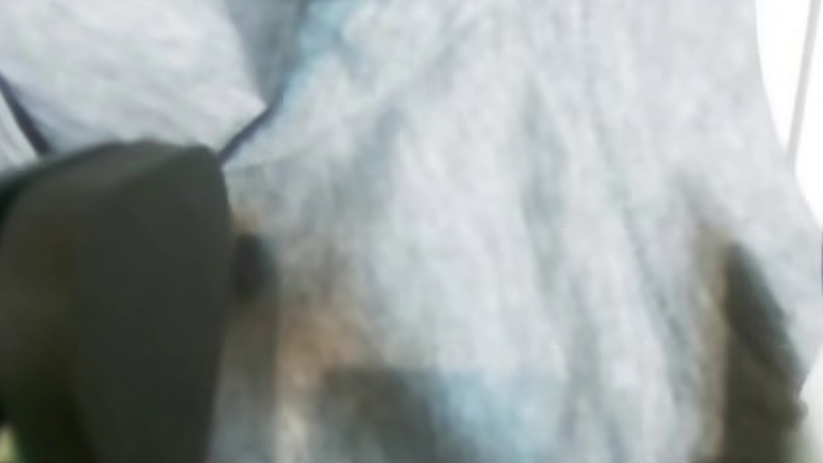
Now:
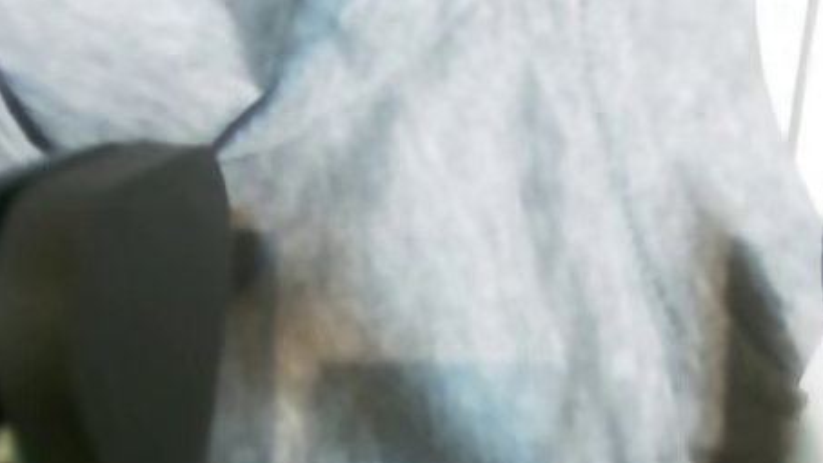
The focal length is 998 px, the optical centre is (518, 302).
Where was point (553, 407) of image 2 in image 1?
[554, 417]
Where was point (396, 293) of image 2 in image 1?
[399, 303]
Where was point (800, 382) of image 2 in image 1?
[801, 392]
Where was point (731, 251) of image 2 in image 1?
[732, 263]
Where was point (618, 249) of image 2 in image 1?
[619, 260]
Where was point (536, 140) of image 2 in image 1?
[538, 152]
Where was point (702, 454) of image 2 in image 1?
out of view
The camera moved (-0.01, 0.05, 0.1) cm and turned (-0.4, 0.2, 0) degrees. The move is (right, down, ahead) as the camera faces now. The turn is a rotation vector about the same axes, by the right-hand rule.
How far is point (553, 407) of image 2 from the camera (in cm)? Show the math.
Same point in image 1: (554, 417)
Lens distortion: small
With the camera's turn undone = (554, 417) rotated by (0.4, -0.2, 0) degrees = (550, 410)
Shift in x = 550 − 553 = -3 px, too small to triangulate
Depth ≈ 15.5 cm
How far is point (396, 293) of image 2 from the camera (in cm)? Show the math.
Same point in image 1: (399, 303)
Lens distortion: small
With the camera's turn undone = (399, 303) rotated by (0.4, -0.2, 0) degrees = (395, 296)
Shift in y = 296 − 293 = 3 px, too small to triangulate
Depth ≈ 15.5 cm
